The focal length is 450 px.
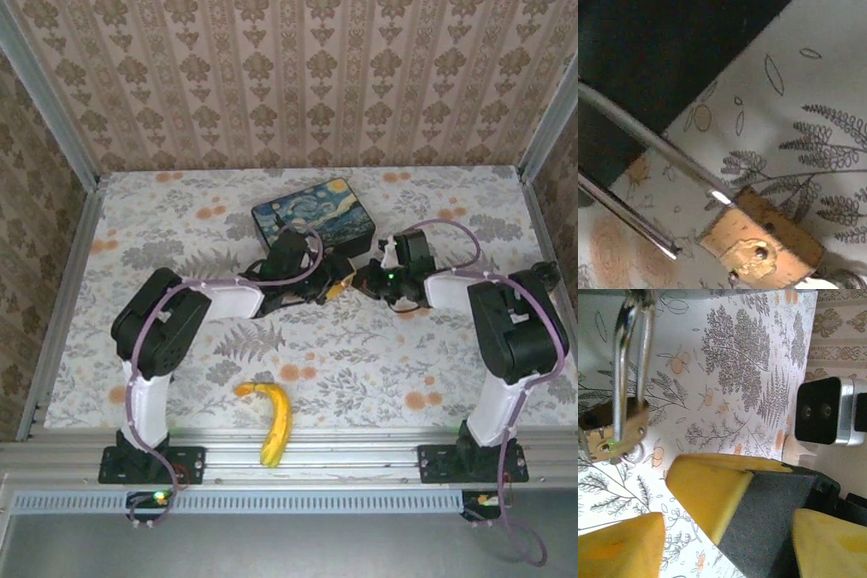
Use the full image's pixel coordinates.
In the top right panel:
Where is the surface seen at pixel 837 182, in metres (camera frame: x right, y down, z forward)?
(0.030, 0.010, 0.114)

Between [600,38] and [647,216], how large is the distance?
0.09 metres

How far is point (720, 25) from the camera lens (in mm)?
125

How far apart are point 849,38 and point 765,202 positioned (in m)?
0.05

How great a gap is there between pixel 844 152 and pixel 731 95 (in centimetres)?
4.5

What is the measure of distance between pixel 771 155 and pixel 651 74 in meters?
0.04

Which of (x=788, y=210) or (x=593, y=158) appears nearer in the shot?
(x=788, y=210)

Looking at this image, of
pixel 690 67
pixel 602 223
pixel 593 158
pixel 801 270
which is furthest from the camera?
pixel 602 223

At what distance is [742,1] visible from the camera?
11.9cm

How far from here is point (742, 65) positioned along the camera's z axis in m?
0.14

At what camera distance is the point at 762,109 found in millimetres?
133

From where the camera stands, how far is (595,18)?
10.6 cm

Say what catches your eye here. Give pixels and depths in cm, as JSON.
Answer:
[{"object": "padlock", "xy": [757, 245], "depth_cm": 11.1}]

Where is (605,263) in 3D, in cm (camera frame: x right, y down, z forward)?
(-5.7, 5.8, 21.7)

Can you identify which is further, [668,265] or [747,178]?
[668,265]

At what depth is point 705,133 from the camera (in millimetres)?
154

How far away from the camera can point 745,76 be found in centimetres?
13.8

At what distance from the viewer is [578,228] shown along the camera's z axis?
0.788 ft
